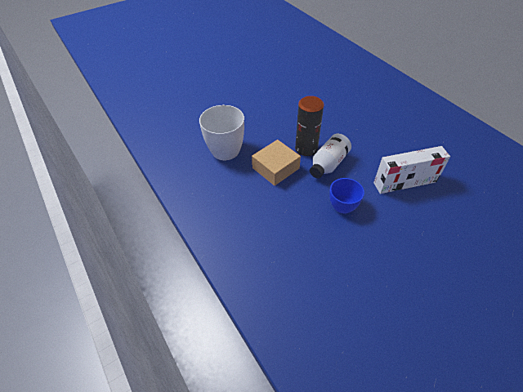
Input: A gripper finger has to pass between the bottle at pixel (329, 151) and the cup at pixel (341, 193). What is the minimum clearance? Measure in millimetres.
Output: 39 millimetres
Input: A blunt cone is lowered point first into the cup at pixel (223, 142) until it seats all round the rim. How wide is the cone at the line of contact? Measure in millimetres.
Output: 94 millimetres
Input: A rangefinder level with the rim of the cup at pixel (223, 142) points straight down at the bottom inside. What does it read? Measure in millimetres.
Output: 92 millimetres
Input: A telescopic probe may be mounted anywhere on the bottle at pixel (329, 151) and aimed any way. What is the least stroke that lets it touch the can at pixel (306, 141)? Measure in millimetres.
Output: 14 millimetres
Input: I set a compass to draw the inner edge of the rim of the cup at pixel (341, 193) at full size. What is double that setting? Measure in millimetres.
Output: 62 millimetres
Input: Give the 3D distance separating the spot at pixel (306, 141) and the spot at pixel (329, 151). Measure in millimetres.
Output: 60 millimetres
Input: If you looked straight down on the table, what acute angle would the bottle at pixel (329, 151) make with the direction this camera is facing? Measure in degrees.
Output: 37 deg
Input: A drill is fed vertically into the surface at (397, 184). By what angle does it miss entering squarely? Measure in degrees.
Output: 90 deg
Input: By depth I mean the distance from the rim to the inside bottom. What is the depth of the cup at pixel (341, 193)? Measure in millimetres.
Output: 43 millimetres
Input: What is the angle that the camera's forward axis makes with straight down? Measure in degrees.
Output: 39 deg
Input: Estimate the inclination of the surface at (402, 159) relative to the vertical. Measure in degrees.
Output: 90 deg
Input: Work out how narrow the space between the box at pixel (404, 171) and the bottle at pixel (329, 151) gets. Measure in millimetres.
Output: 81 millimetres
